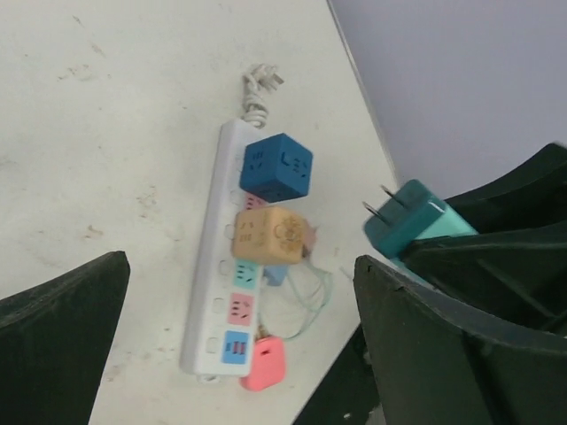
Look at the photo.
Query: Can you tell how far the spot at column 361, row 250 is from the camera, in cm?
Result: It's roughly 68.2 centimetres from the lens.
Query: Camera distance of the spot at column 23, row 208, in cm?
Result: Roughly 31.4 centimetres from the viewpoint.
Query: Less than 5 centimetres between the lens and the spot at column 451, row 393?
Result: No
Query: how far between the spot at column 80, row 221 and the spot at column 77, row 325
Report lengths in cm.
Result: Close to 27.9 centimetres.
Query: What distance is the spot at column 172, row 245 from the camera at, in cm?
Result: Its depth is about 41.4 centimetres.
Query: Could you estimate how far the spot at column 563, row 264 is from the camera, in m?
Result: Somewhere near 0.203 metres.
